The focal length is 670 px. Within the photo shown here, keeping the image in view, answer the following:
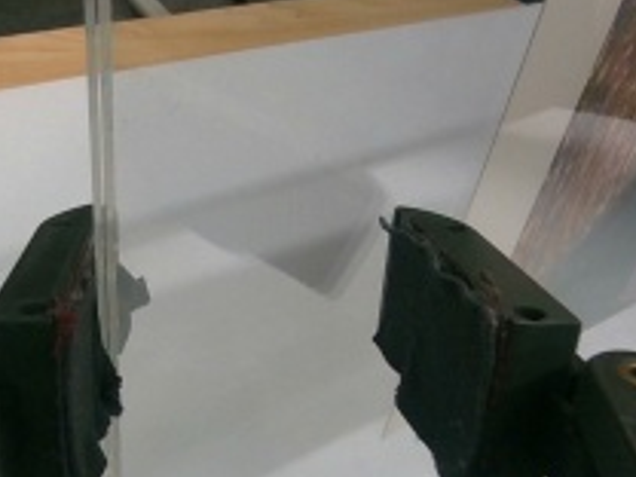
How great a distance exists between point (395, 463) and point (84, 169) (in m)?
0.179

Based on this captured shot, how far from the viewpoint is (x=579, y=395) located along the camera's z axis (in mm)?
75

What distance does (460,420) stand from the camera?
0.083 m

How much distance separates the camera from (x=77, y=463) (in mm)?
74

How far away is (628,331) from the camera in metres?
0.311

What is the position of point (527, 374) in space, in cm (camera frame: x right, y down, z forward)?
(2.2, 1.5, 7.7)

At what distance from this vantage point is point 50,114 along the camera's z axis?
0.313m

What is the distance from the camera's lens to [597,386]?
0.072 meters

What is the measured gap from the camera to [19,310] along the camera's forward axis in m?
0.070

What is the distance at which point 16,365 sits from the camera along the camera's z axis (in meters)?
0.068

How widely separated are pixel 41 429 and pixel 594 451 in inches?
2.22

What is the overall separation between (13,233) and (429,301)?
0.211 metres

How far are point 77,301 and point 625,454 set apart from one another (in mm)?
57

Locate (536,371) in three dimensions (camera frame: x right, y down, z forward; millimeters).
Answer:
(23, 14, 78)

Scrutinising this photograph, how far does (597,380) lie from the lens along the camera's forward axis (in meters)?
0.072

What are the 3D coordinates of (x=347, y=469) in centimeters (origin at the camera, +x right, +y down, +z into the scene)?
(0.8, 7.4, 21.9)
